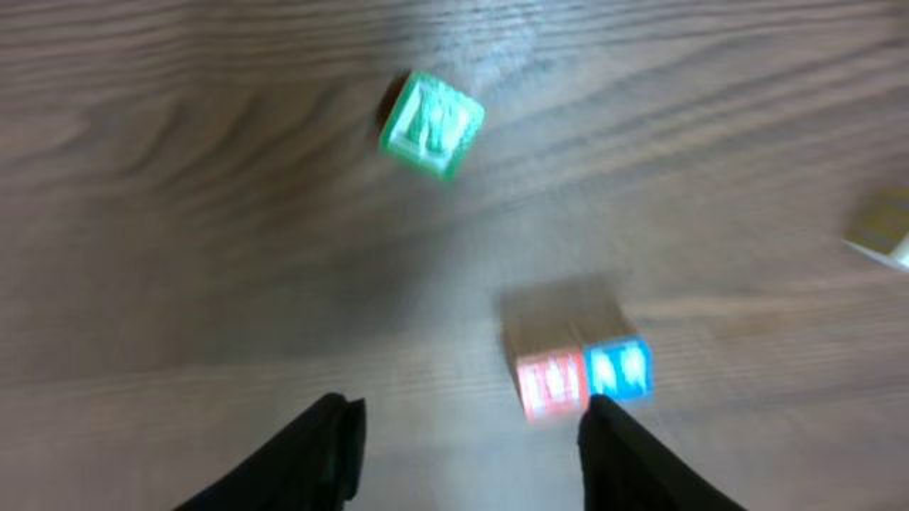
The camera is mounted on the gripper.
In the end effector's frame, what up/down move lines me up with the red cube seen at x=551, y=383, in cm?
The up/down move of the end effector in its own frame that lines it up with the red cube seen at x=551, y=383 is 6.8 centimeters down.

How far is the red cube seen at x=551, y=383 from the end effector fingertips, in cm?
It measures 11.9 centimeters.

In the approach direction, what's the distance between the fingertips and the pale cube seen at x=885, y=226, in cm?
The pale cube seen at x=885, y=226: 12.9 centimeters.

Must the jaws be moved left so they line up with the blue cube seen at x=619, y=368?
No.

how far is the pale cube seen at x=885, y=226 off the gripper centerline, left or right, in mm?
Something like 202 millimeters right.

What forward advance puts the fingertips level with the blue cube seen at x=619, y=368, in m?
Around 0.092 meters to go.

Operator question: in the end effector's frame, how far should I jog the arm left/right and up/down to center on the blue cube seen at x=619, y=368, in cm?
The gripper should go 7.4 centimeters right and 6.3 centimeters down.

